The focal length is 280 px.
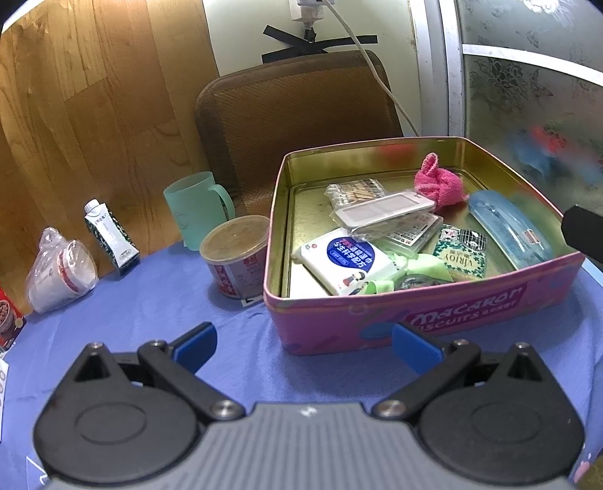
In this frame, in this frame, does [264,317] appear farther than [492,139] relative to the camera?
No

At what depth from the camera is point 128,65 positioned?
0.934ft

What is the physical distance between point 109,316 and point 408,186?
1.524 ft

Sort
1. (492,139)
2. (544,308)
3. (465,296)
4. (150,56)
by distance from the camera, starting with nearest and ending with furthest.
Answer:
(465,296), (544,308), (150,56), (492,139)

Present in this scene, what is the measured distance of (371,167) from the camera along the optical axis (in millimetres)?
423

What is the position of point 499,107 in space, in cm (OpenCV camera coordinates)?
(36.4, -28.3, 38.2)

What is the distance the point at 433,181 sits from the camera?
318mm

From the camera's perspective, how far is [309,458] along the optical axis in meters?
0.04

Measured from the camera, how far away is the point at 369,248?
277 millimetres

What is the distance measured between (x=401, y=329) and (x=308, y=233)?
229mm

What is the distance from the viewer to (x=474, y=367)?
0.08m

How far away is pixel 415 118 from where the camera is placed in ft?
1.77

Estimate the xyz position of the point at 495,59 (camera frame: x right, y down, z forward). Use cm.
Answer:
(34.4, -36.3, 32.8)

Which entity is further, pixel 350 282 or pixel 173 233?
pixel 173 233

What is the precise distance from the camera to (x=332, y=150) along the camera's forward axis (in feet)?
1.33

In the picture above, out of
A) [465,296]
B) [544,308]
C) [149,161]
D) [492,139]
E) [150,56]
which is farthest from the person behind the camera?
[492,139]

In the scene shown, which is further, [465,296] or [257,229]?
[257,229]

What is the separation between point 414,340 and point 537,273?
14.0cm

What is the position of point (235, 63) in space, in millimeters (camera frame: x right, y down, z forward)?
(-118, -311, 360)

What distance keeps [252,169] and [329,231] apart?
0.19 meters

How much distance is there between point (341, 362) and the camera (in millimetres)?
207

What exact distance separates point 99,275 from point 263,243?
1.130ft

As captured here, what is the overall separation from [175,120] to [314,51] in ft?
0.86
